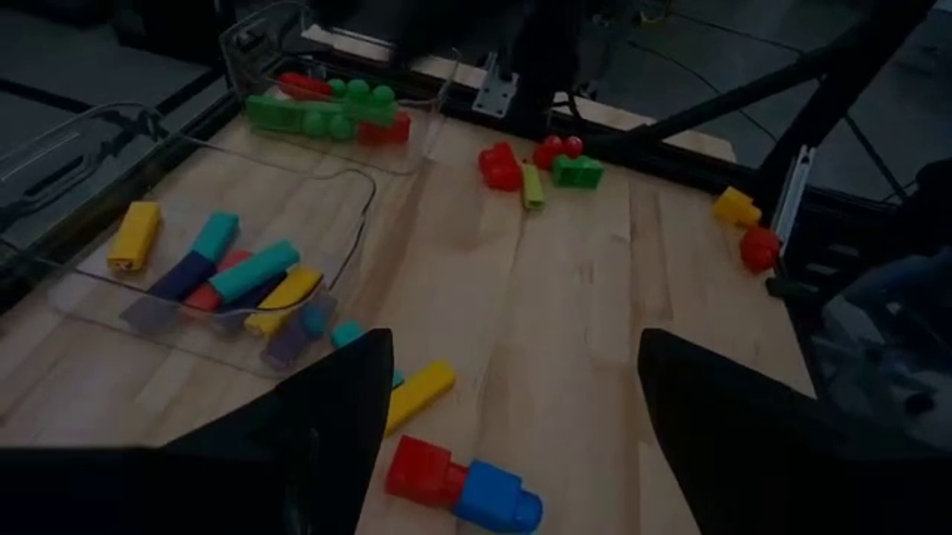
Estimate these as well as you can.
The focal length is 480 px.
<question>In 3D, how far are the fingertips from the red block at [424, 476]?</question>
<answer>0.255 m.</answer>
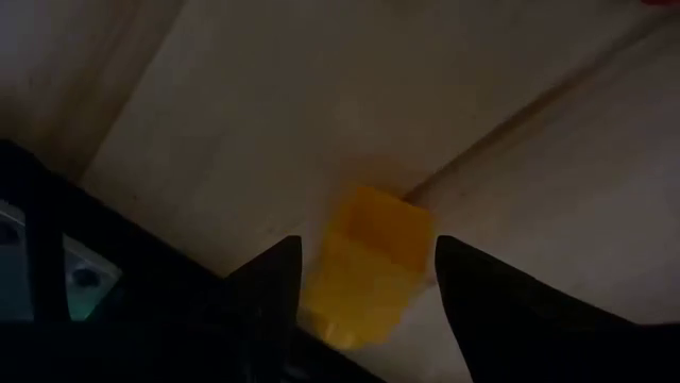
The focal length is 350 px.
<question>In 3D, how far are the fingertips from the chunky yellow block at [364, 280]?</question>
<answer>0.009 m.</answer>
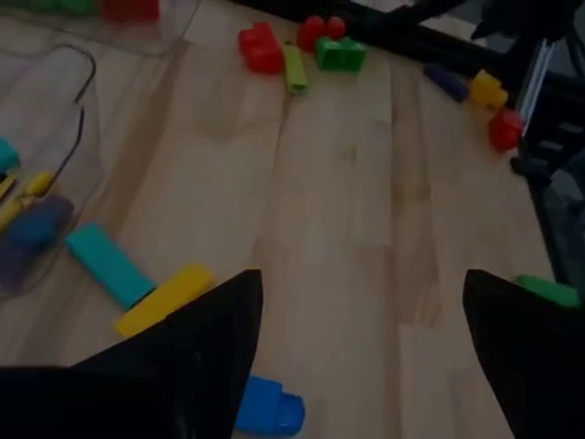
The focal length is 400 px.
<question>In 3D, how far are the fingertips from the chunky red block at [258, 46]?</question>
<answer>0.446 m.</answer>
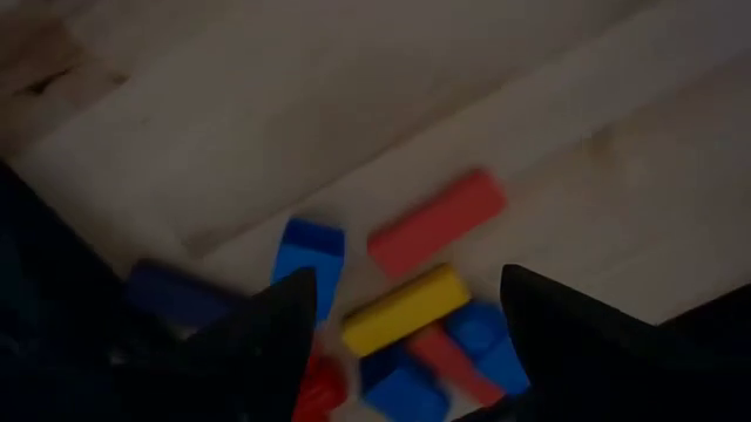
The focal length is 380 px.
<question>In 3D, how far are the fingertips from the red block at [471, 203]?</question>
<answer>0.102 m.</answer>
